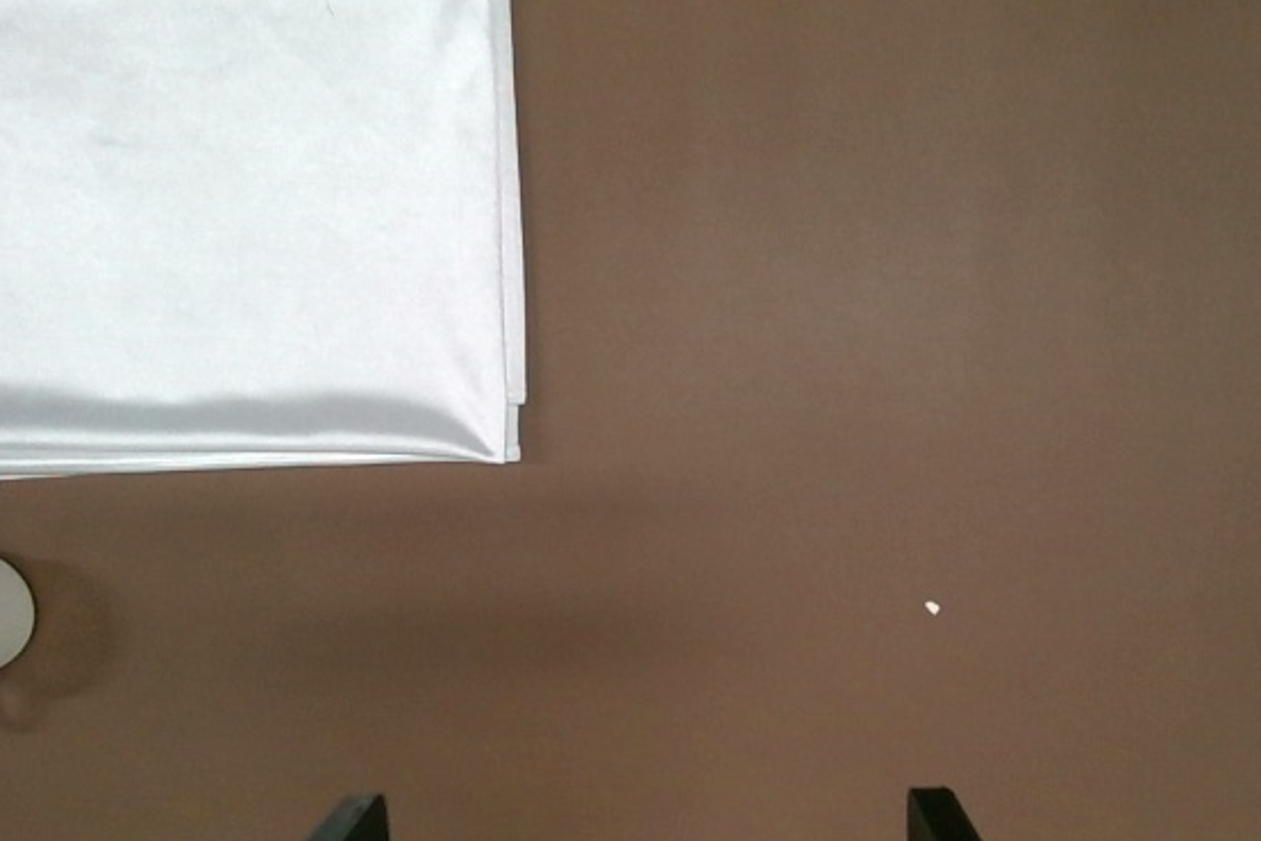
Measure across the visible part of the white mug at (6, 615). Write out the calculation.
Physical size ≈ 6.7 cm
Endpoints: (6, 562), (6, 664)
Size in the image = 664 − 562 = 102 px
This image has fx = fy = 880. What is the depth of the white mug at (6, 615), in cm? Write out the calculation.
Depth = focal length × physical size ÷ size in the image = 880 × 6.7 ÷ 102 = 57.8 cm
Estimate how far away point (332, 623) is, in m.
0.601
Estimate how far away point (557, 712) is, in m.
0.611
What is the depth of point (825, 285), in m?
0.584
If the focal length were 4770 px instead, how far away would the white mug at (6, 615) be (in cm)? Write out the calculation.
Depth = focal length × physical size ÷ size in the image = 4770 × 6.7 ÷ 102 = 313.3 cm
